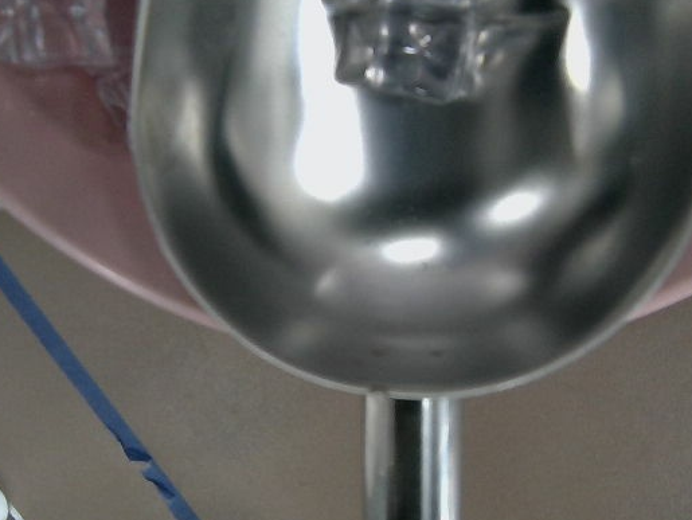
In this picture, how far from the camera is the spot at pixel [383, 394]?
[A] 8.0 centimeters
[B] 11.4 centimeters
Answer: B
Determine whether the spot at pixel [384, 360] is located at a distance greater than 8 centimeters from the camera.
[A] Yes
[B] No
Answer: A
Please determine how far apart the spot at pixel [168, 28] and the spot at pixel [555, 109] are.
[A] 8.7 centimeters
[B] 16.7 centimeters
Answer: A
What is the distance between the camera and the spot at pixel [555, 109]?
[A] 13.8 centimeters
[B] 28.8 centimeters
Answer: A
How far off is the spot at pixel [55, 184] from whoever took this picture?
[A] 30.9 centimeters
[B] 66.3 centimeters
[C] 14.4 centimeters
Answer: C
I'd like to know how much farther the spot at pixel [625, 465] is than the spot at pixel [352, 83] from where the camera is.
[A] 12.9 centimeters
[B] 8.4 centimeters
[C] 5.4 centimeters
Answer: B
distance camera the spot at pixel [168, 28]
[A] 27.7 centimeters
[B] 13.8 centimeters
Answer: B
